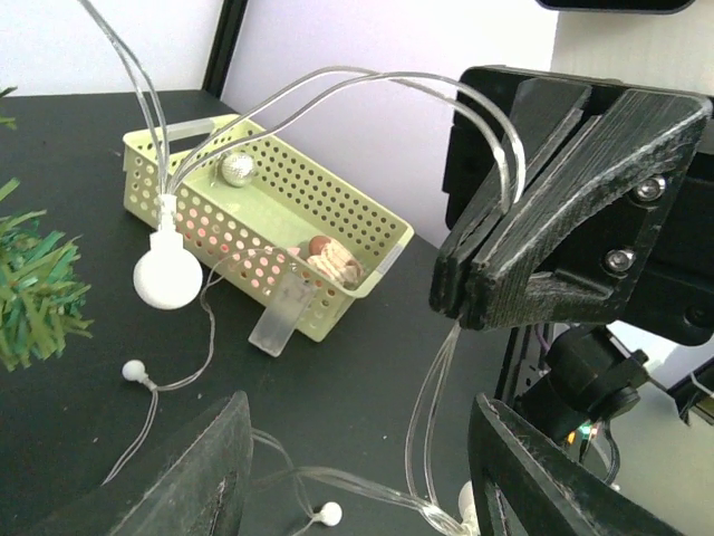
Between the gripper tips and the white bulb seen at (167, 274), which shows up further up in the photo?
The white bulb seen at (167, 274).
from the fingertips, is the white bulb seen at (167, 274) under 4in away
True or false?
True.
